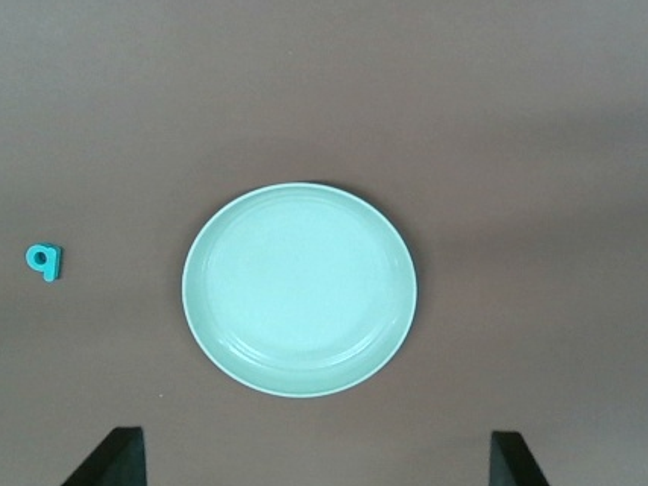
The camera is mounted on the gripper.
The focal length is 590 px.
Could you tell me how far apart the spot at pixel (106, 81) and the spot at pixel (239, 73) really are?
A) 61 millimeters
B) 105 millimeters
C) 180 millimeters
B
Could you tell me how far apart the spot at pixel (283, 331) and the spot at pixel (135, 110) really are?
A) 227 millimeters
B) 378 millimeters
A
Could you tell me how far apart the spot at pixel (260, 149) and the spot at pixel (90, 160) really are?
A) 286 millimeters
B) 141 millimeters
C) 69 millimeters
B
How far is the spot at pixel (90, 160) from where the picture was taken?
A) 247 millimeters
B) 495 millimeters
B
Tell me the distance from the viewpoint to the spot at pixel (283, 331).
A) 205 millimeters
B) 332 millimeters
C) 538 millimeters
C
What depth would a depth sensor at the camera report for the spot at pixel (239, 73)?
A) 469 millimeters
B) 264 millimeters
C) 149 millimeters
A
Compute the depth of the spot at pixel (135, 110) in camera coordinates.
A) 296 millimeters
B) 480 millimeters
B
